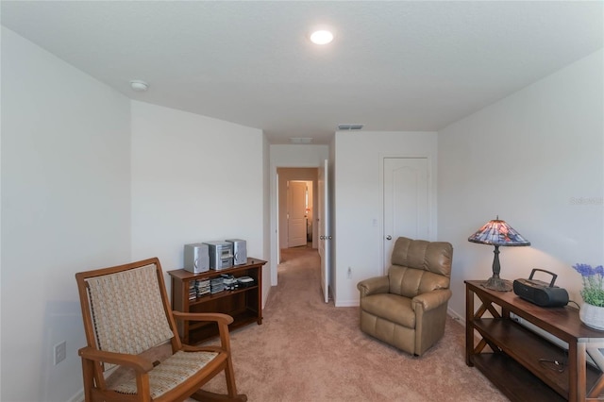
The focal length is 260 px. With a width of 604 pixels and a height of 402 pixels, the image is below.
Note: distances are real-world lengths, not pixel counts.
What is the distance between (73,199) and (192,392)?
1.52 metres

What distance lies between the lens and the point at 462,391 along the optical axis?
1.91m

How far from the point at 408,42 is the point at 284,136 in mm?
2424

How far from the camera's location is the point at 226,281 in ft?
9.37

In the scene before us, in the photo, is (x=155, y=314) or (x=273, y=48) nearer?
(x=273, y=48)

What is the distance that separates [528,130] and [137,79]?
3168 millimetres

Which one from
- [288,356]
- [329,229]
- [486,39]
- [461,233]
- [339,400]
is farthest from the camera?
[329,229]

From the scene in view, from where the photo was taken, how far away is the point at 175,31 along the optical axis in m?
1.42

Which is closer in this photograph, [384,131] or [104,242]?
[104,242]

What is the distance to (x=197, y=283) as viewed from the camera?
2.62m

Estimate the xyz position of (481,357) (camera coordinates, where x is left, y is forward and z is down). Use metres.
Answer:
(-1.51, 2.18, 1.31)

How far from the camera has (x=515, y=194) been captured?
227 cm

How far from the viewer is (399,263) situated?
298 cm

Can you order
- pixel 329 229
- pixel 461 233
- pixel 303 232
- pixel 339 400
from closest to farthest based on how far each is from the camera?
pixel 339 400 < pixel 461 233 < pixel 329 229 < pixel 303 232

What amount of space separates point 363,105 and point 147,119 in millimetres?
2106

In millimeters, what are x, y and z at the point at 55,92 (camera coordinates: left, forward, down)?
(1621, 1710, -716)

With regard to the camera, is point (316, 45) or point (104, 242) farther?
point (104, 242)

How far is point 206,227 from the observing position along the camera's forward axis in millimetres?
2951

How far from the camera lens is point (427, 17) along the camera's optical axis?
130 centimetres

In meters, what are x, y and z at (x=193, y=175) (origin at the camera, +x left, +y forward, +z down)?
(1.19, 2.86, -0.27)

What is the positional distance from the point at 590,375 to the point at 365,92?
2379mm

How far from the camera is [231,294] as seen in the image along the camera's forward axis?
2.98 metres

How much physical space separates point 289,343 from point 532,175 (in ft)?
8.56
